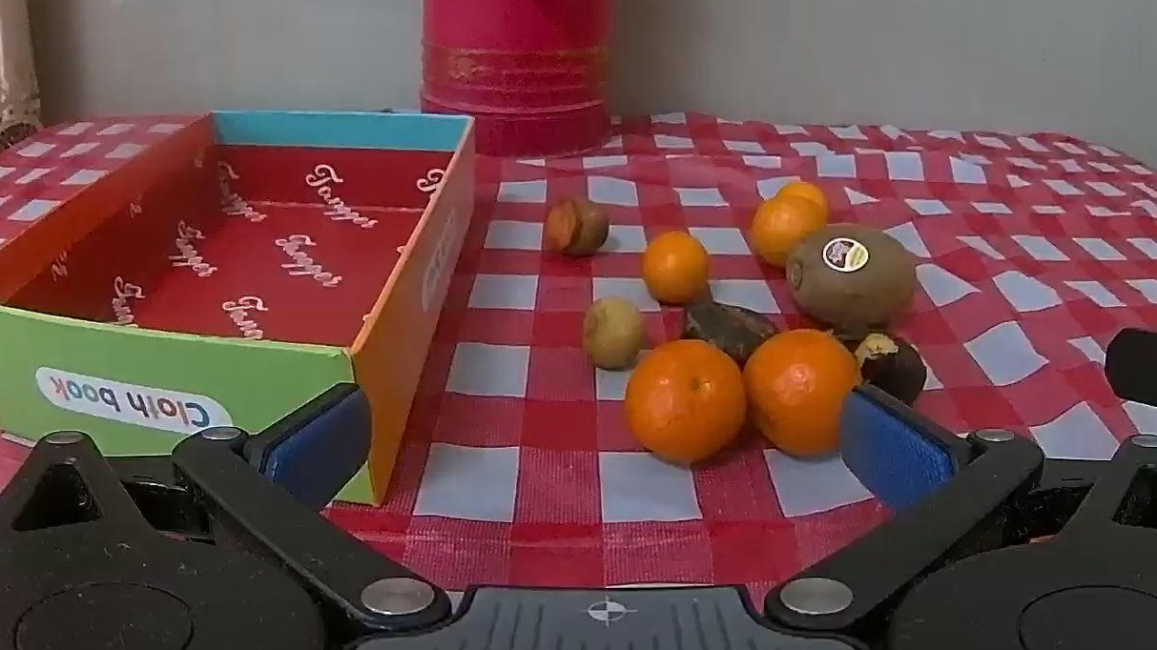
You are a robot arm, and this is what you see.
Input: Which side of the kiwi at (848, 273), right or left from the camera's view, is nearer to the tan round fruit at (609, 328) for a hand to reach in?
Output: Left
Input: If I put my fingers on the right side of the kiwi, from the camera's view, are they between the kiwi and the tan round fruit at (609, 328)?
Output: No
